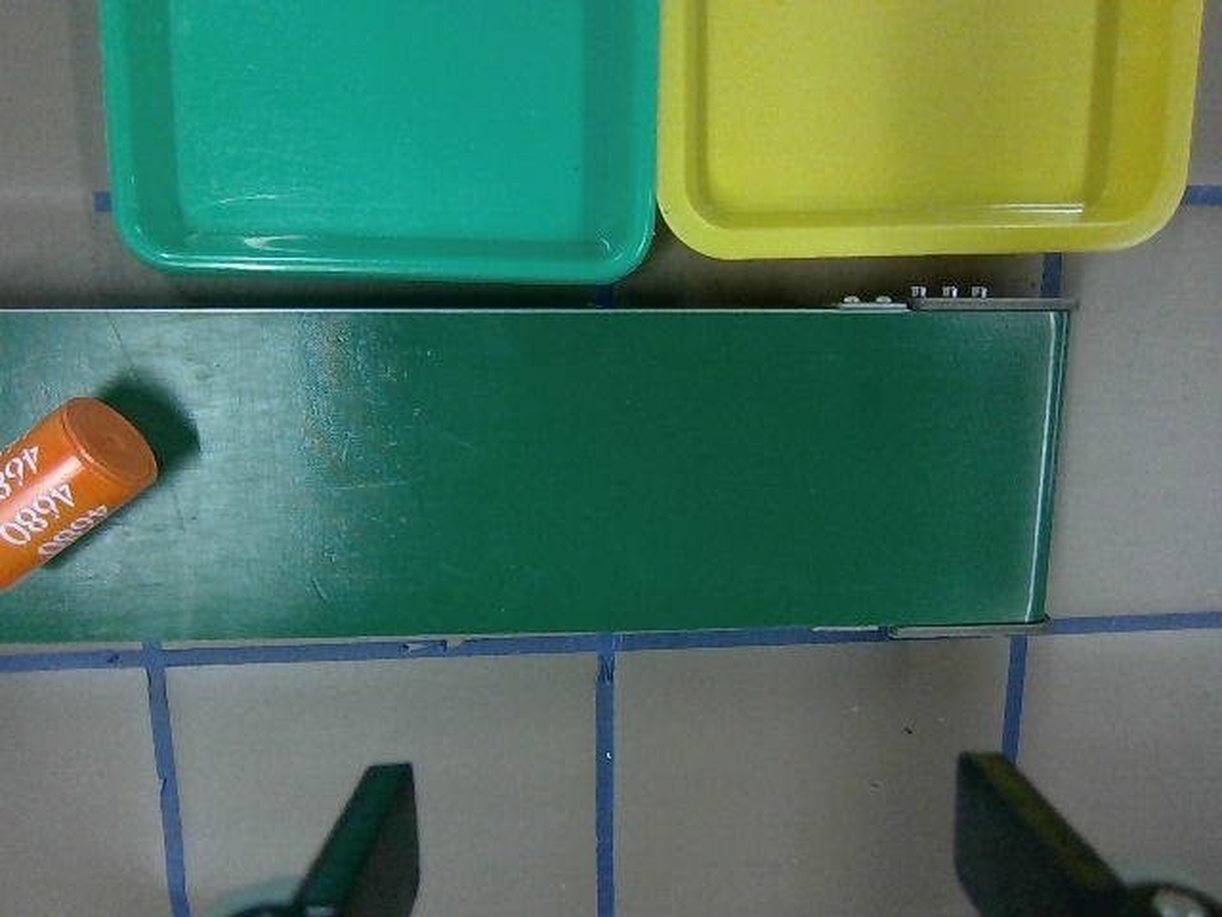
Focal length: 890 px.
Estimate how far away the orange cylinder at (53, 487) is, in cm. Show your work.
Physical size ≈ 4.6 cm
Edge pixels: (18, 440), (86, 532)
Apparent size = √((86 - 18)² + (532 - 440)²) = 114 px
Distance = focal length × physical size / apparent size = 890 × 4.6 / 114 = 35.9 cm
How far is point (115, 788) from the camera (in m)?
0.487
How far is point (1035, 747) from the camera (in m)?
0.520
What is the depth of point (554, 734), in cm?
49.6
